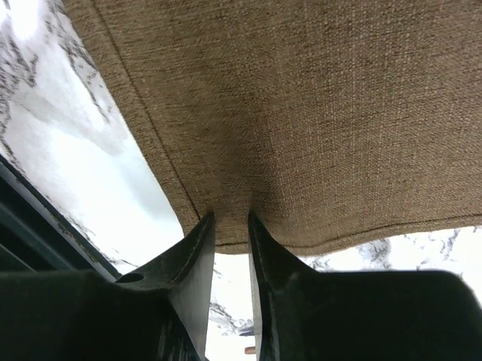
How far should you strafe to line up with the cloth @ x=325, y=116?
right: 4 cm
